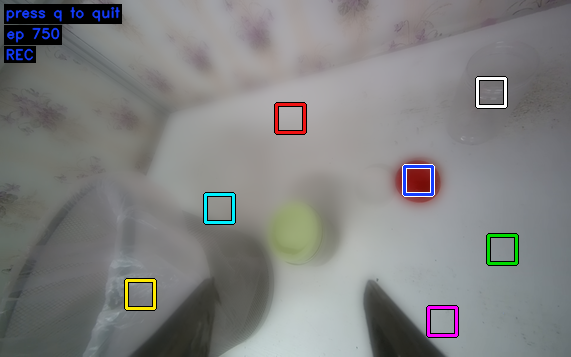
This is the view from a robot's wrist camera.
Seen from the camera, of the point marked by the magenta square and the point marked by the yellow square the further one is the point marked by the magenta square.
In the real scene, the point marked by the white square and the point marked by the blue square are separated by 135 millimetres, point to point.
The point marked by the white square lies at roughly 232 millimetres from the camera.
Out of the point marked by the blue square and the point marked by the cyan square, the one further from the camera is the point marked by the cyan square.
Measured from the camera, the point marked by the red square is 510 millimetres away.
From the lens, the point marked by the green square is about 259 millimetres away.
